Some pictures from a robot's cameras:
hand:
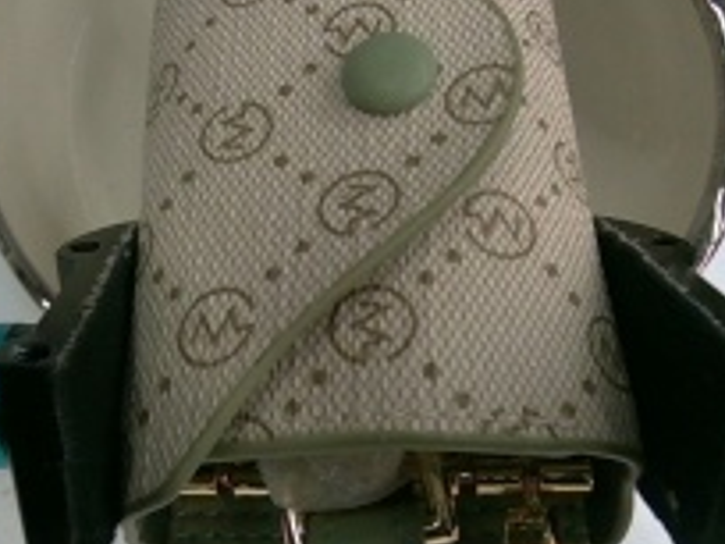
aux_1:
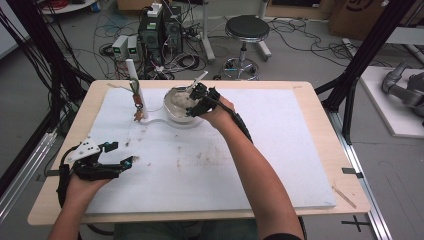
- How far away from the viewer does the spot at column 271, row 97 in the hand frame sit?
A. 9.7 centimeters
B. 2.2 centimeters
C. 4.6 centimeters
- A. 9.7 centimeters
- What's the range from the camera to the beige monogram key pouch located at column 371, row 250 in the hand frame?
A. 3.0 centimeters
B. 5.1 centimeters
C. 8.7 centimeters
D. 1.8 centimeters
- C. 8.7 centimeters
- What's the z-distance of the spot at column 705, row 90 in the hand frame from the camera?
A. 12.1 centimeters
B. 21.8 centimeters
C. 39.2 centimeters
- A. 12.1 centimeters
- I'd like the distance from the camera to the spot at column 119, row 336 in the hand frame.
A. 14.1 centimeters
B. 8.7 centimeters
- B. 8.7 centimeters
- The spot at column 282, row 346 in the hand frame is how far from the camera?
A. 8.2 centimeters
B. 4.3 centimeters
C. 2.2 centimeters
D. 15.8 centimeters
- A. 8.2 centimeters
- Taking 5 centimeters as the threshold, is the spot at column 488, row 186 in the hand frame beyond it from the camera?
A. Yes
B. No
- A. Yes
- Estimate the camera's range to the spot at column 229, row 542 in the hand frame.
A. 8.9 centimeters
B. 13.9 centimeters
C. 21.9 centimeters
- A. 8.9 centimeters
